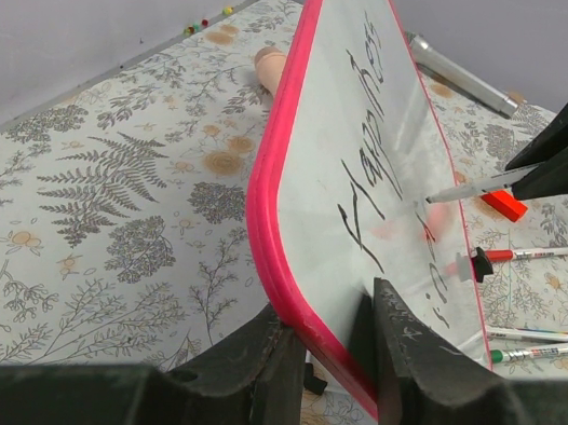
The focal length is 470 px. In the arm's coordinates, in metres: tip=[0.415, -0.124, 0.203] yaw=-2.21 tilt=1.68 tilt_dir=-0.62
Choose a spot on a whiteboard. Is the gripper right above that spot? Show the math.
Whiteboard: at (347, 227)
Where the gripper would land: (337, 290)
Error right in the image ≈ -0.001 m
Error up in the image ≈ 0.014 m
Image right, in the arm's axes = (cos(yaw), sin(yaw)) = (cos(-2.21), sin(-2.21)) = (-0.597, -0.803)
Image up, in the arm's axes = (-sin(yaw), cos(yaw)) = (0.803, -0.597)
Move = error right × image right + error up × image up = -0.001 × (-0.597, -0.803) + 0.014 × (0.803, -0.597) = (0.012, -0.008) m
Target = tip + move = (0.415, -0.124) + (0.012, -0.008) = (0.427, -0.132) m
Length of the move = √(0.012² + (-0.008)²) = 0.014 m
Lined up (within 0.02 m)? 0.014 < 0.02, so yes
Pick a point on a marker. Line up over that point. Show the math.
Marker: at (502, 356)
Where the gripper would land: (337, 290)
Error right in the image ≈ 0.188 m
Error up in the image ≈ 0.115 m (measured in the arm's xy plane; from this camera angle, the point appears below the landing spot)
Image right, in the arm's axes = (cos(yaw), sin(yaw)) = (cos(-2.21), sin(-2.21)) = (-0.597, -0.803)
Image up, in the arm's axes = (-sin(yaw), cos(yaw)) = (0.803, -0.597)
Move = error right × image right + error up × image up = 0.188 × (-0.597, -0.803) + 0.115 × (0.803, -0.597) = (-0.020, -0.220) m
Target = tip + move = (0.415, -0.124) + (-0.020, -0.220) = (0.395, -0.344) m
Length of the move = √((-0.020)² + (-0.220)²) = 0.221 m
Lined up to begin with (within 0.02 m)? 0.221 ≥ 0.02, so no
